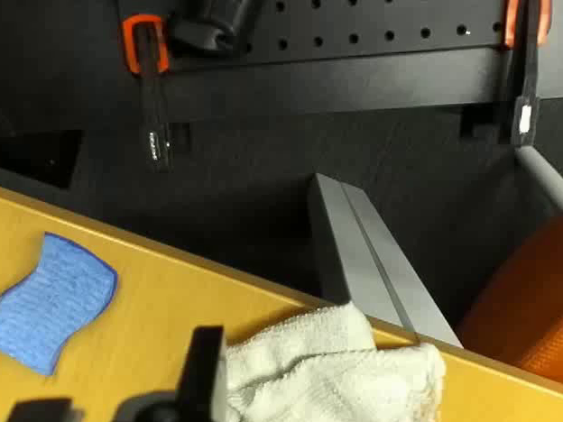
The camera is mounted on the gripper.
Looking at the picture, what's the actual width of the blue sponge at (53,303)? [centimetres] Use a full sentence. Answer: A grasp on the blue sponge at (53,303) requires a jaw opening of about 6 centimetres.
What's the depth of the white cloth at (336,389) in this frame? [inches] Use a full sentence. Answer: The distance between the lens and the white cloth at (336,389) is 21 inches.
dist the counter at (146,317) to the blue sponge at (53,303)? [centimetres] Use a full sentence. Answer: Between the counter at (146,317) and the blue sponge at (53,303), the distance is 7 centimetres.
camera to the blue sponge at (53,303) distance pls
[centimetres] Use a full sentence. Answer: The blue sponge at (53,303) appears at a camera distance of 54 centimetres.
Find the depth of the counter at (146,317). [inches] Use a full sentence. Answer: From where the picture was taken, the counter at (146,317) is about 22 inches away.
